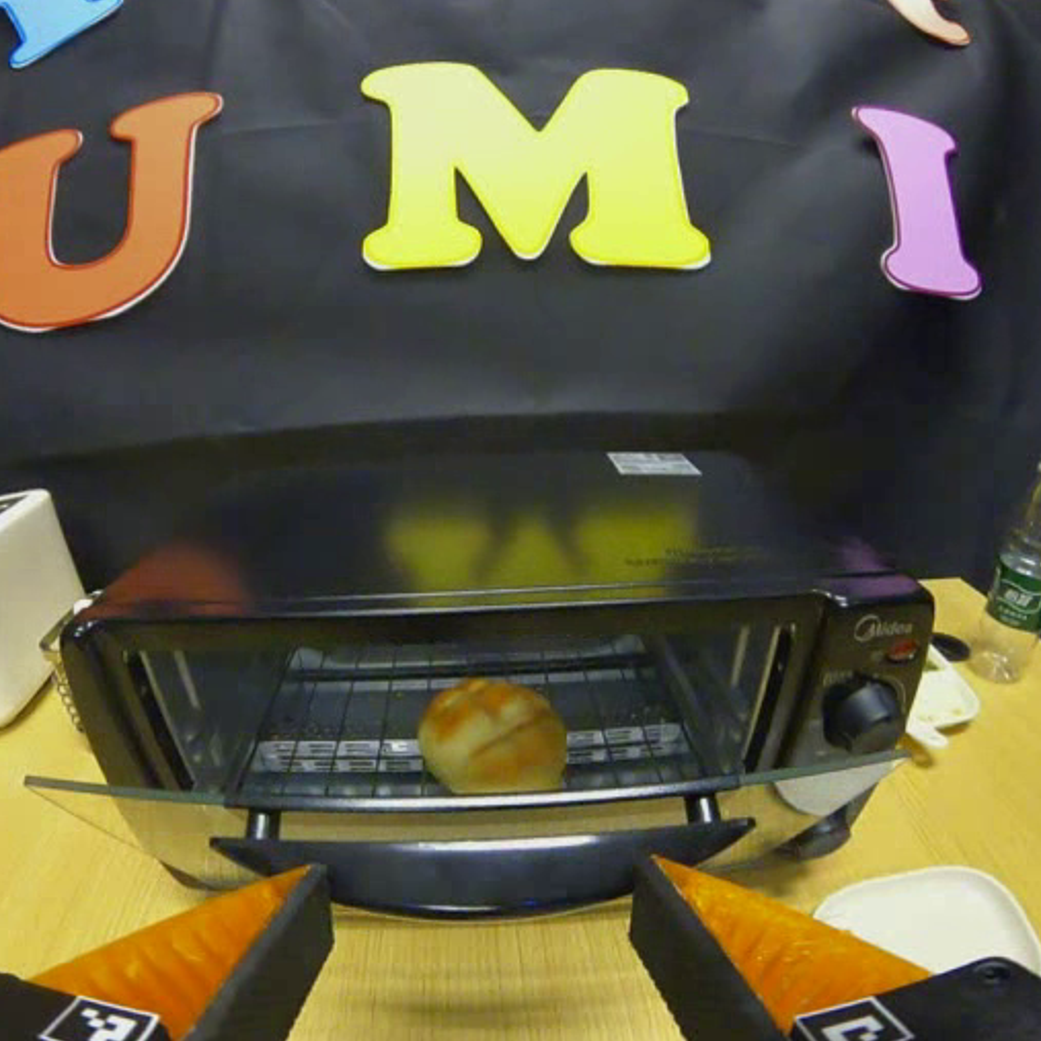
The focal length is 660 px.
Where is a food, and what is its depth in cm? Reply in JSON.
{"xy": [487, 725], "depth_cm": 27.4}
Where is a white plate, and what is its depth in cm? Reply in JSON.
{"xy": [943, 916], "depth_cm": 23.4}
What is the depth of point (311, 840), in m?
0.146
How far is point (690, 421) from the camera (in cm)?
57.5
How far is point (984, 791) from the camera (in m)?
0.313
